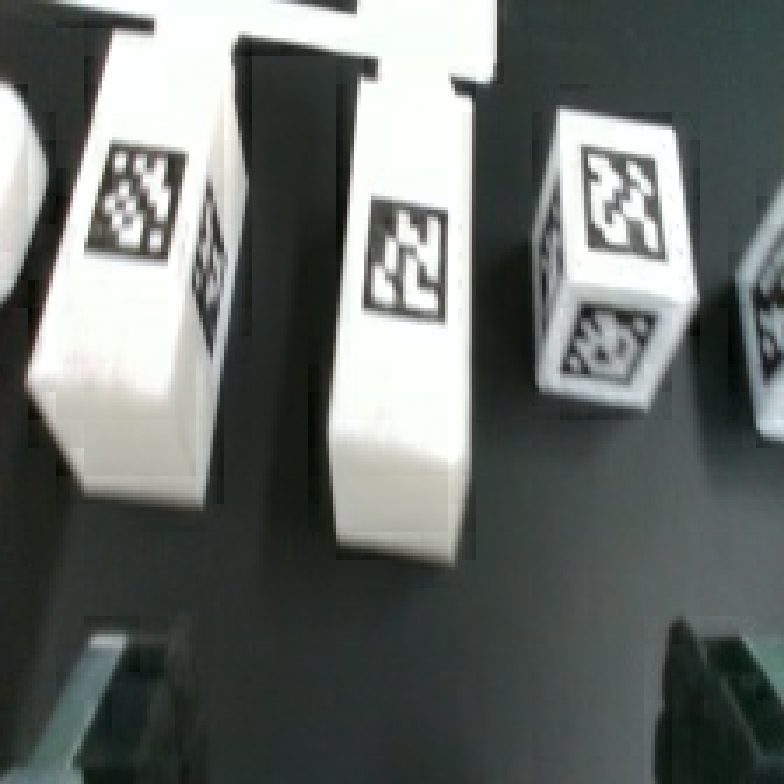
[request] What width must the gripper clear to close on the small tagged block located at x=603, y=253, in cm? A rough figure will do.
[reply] 4 cm
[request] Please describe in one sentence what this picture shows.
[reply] The picture shows several white blocks, most bearing black-and-white printed markers, on a dark surface, with parts of a gripper visible at the lower corners.
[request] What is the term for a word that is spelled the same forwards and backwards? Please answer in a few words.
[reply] A palindrome
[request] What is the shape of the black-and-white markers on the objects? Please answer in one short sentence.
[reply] The markers are rectangular.
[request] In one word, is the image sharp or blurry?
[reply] Blurry
